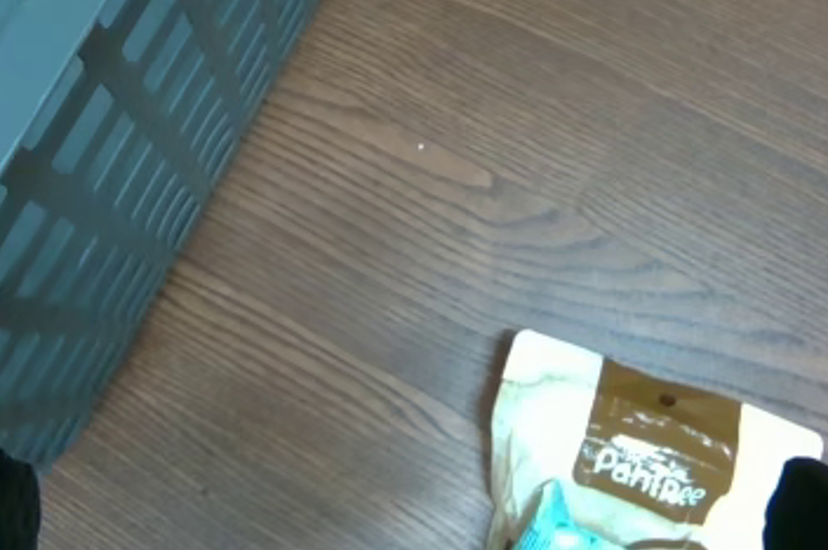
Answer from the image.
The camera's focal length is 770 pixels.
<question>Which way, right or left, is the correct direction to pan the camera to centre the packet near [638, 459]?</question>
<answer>Right.</answer>
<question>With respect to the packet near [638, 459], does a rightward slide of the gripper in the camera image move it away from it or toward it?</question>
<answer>Toward it.</answer>
